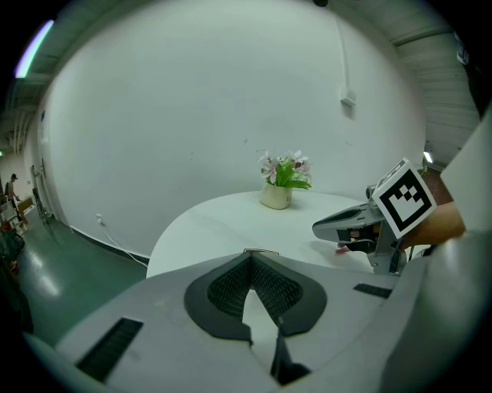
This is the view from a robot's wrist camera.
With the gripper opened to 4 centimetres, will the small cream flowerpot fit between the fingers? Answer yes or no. no
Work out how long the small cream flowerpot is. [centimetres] Somewhere around 10.3 centimetres.
